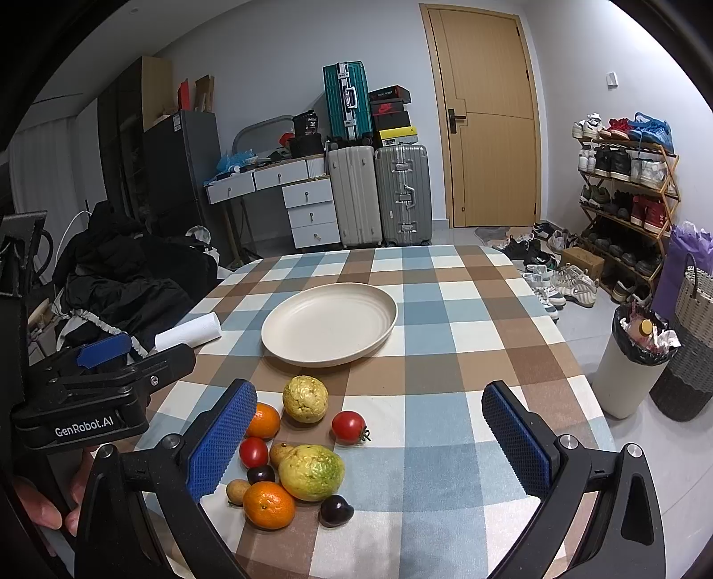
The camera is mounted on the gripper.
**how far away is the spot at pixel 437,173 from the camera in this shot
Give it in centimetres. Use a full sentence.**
From the viewpoint of this photo, the spot at pixel 437,173 is 193.9 cm away.

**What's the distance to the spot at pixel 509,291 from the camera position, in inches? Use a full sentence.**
The spot at pixel 509,291 has a depth from the camera of 16.7 in.

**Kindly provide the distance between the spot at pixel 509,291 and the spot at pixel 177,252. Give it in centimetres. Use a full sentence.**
The straight-line distance between the spot at pixel 509,291 and the spot at pixel 177,252 is 92.1 cm.

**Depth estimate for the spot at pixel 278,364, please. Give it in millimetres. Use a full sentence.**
Relative to the camera, the spot at pixel 278,364 sits at a depth of 341 mm.

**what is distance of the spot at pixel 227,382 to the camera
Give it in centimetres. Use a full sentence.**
The spot at pixel 227,382 is at a depth of 31.7 cm.

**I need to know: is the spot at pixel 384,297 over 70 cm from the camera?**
No

